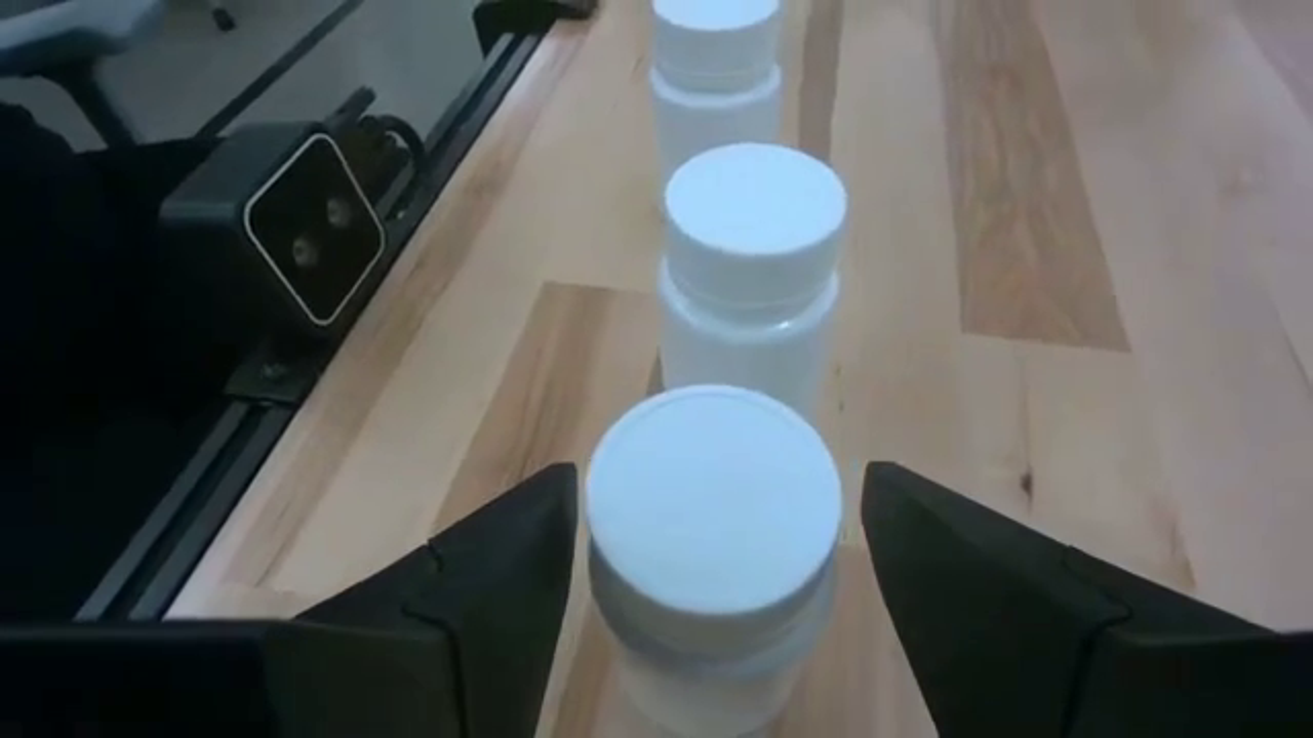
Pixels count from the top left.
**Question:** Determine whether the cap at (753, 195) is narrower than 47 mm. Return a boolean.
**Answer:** True

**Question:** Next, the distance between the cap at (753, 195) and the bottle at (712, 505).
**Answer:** 67 mm

